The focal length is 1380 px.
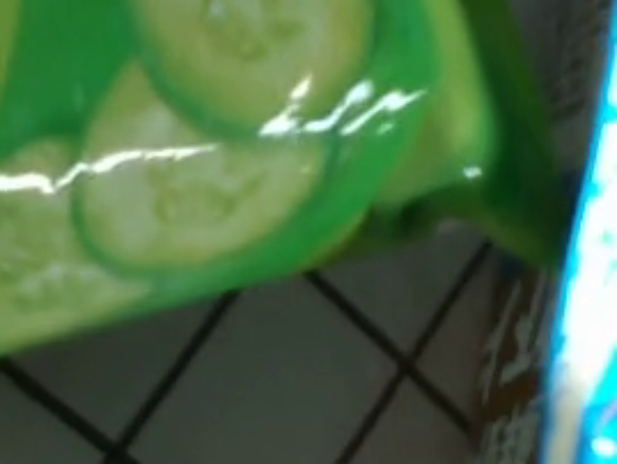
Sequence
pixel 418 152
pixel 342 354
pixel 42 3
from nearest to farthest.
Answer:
1. pixel 42 3
2. pixel 418 152
3. pixel 342 354

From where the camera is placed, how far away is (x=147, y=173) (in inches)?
6.12

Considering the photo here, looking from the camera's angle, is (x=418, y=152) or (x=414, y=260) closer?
(x=418, y=152)

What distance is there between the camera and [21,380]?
0.727ft

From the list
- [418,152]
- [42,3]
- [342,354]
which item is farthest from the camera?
[342,354]

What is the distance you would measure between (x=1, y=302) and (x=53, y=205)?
0.043ft

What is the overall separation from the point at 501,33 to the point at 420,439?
9.9 cm

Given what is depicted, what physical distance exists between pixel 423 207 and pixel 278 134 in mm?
30

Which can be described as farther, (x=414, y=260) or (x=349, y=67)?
(x=414, y=260)

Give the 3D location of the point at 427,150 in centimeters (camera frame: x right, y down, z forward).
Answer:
(1.5, -1.0, 17.3)

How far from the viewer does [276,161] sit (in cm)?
16.2

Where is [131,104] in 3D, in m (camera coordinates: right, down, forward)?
(-0.020, -0.014, 0.155)

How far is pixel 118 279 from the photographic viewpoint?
160 mm

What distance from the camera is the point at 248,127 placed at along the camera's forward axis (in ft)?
0.525

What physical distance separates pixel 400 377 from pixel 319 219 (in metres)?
0.095

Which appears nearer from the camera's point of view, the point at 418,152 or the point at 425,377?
the point at 418,152

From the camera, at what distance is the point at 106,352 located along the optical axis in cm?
23.0

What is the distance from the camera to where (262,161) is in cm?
16.1

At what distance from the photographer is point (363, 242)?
0.608 ft

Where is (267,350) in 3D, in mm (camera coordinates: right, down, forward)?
(-7, 21, 246)

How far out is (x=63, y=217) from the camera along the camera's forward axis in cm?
15.5

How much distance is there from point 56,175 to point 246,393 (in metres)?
0.099
